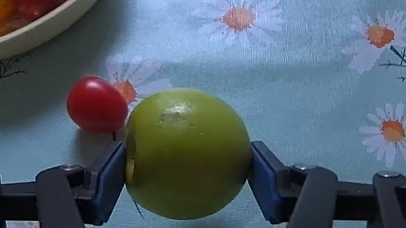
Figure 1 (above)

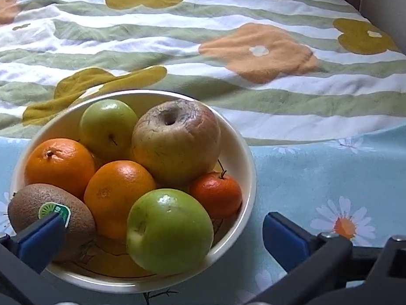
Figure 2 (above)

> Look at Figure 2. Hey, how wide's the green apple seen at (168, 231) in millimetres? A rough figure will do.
54 mm
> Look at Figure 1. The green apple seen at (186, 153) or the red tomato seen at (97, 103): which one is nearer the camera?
the green apple
